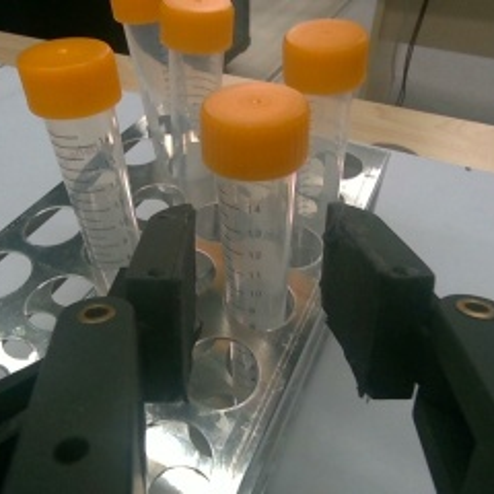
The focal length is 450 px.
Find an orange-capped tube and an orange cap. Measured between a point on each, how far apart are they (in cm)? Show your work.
Orange-capped tube: at (256, 112), depth: about 7.4 cm
Orange cap: at (68, 75), depth: about 9.2 cm
Gap across the image: about 4.0 cm
Depth gap = 9.2 - 7.4 = 1.8 cm
Straight-line distance = sqrt(gap across the image^2 + depth gap^2) = sqrt(4.0^2 + 1.8^2) = 4.4 cm
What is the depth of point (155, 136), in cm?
17.8
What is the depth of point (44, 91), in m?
0.093
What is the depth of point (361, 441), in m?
0.165
